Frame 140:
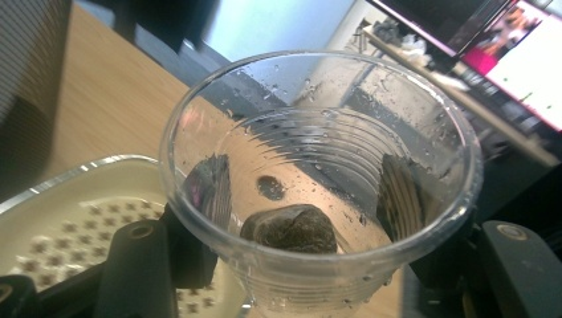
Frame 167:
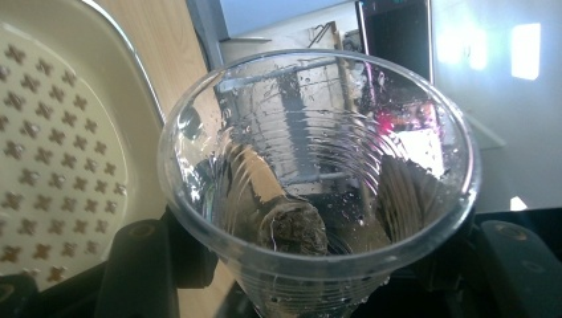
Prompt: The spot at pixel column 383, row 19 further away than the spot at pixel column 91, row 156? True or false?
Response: true

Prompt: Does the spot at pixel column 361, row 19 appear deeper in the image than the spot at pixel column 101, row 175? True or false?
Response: true

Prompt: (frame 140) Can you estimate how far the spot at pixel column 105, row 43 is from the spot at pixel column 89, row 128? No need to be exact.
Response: 223 millimetres

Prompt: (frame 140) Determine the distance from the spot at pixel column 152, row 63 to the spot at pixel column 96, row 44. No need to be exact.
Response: 91 millimetres

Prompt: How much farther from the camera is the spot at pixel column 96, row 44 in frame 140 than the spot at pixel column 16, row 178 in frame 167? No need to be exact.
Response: 365 millimetres

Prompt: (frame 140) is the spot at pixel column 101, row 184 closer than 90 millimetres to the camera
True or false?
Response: false

